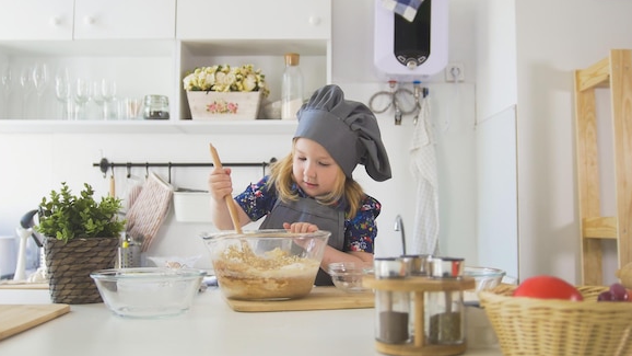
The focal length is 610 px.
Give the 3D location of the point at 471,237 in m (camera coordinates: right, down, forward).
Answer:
(0.64, 0.24, 2.51)

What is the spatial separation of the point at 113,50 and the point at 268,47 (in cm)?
63

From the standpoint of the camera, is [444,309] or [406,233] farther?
[406,233]

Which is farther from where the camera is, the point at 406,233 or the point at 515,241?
the point at 406,233

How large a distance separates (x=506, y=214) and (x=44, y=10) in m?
1.86

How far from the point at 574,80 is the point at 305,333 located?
1.60 meters

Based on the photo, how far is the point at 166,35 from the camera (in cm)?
228

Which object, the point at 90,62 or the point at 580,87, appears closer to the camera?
the point at 580,87

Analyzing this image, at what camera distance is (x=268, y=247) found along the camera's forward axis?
1028 millimetres

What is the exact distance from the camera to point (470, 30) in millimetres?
2544

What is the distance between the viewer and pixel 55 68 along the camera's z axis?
8.40ft

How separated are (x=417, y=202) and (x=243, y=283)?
1516 mm

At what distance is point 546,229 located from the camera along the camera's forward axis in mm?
2027

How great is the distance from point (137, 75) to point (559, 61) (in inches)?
64.3

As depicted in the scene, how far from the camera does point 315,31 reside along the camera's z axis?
228 centimetres

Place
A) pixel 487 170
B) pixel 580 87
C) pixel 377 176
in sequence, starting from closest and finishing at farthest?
pixel 377 176 < pixel 580 87 < pixel 487 170

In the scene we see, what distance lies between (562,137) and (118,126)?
1612 mm

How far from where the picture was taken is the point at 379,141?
1538 mm

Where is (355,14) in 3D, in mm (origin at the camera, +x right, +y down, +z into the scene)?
(166, -676, 2547)

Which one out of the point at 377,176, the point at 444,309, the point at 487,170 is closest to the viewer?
the point at 444,309

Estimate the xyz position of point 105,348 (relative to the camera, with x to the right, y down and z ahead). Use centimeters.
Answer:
(-25, 20, 71)

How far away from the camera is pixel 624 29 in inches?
80.7

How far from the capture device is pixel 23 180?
254cm
